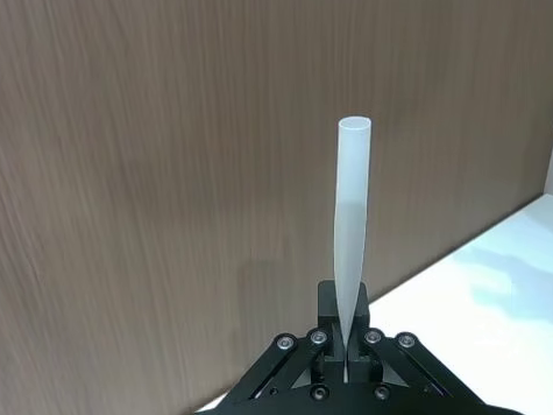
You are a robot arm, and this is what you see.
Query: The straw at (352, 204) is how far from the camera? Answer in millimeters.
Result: 141 millimeters, roughly.
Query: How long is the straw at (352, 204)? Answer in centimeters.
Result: close to 7.3 centimeters
